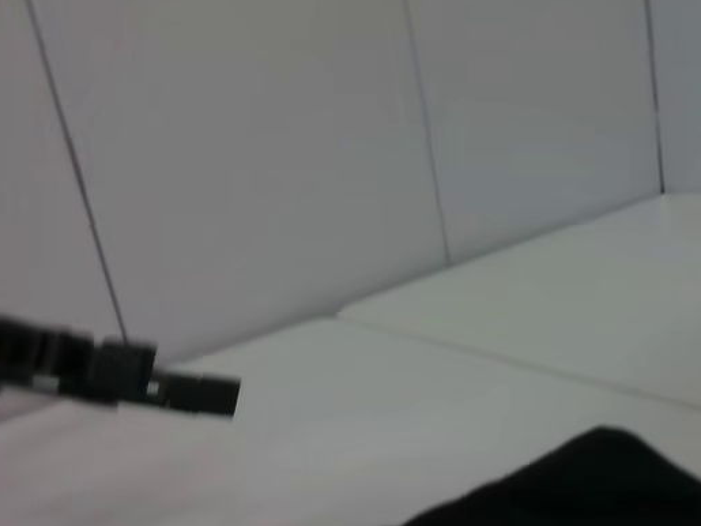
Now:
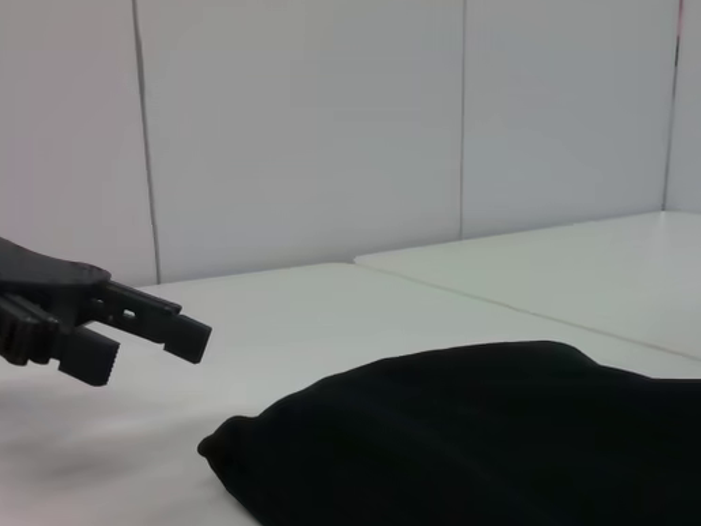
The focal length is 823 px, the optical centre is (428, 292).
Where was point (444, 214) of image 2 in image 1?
[427, 244]
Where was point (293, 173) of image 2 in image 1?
[257, 236]
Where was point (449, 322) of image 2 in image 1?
[426, 387]
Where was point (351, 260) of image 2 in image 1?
[335, 314]
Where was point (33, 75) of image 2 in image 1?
out of view
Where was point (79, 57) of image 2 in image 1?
[9, 166]
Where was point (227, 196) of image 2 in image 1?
[192, 274]
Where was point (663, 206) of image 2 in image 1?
[662, 188]
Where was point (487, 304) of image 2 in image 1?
[468, 355]
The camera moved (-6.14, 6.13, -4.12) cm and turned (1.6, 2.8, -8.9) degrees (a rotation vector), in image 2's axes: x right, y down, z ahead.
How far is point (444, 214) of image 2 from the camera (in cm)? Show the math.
In image 1: (427, 244)
Lens distortion: small
Without the rotation = (427, 244) rotated by (-1.6, -2.8, 8.9) degrees = (393, 264)
Parallax in x = 393 − 444 = -51 px
Pixels from centre = 393 − 428 = -35 px
Depth = (focal length × move right − pixels from centre × move ahead) / parallax = (823 × (-6.14) − (-35) × (-4.12)) / (-51) = (-5053.22 − 144.2) / (-51) = -5197.42 / (-51) = 101.9 cm
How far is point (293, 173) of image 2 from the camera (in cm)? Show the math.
In image 1: (257, 236)
Lens distortion: small
Without the rotation = (257, 236) rotated by (-1.6, -2.8, 8.9) degrees = (224, 229)
Parallax in x = 224 − 293 = -69 px
Pixels from centre = 224 − 428 = -204 px
Depth = (focal length × move right − pixels from centre × move ahead) / parallax = (823 × (-6.14) − (-204) × (-4.12)) / (-69) = (-5053.22 − 840.48) / (-69) = -5893.7 / (-69) = 85.4 cm
